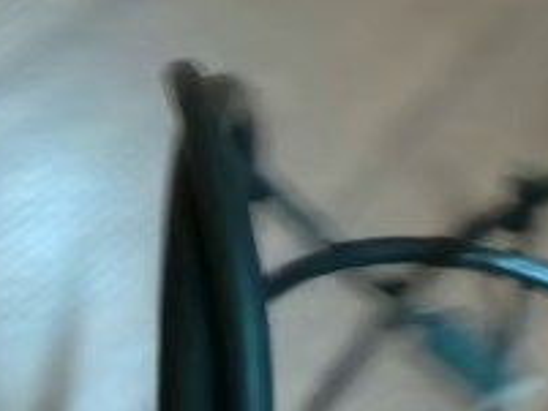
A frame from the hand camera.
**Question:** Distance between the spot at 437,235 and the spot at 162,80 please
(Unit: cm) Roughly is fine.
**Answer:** 12 cm.

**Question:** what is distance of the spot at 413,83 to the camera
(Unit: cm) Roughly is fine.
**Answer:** 36 cm.

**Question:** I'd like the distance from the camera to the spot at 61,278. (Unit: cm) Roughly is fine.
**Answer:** 31 cm.

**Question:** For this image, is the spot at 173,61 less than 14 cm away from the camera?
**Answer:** No.

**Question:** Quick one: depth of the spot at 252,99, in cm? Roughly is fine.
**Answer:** 34 cm.

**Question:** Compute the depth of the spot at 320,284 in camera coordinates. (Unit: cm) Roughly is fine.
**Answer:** 34 cm.

